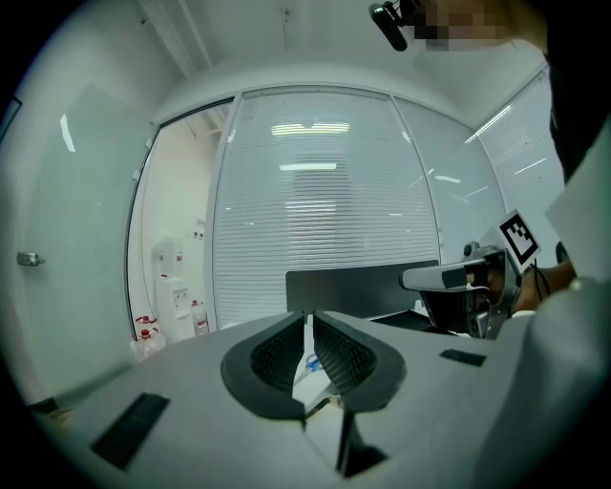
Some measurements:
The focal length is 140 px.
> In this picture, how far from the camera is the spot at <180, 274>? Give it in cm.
around 132.9 cm
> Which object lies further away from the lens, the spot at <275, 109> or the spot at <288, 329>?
the spot at <275, 109>
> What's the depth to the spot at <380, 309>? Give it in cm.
around 58.7 cm
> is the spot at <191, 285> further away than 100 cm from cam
yes
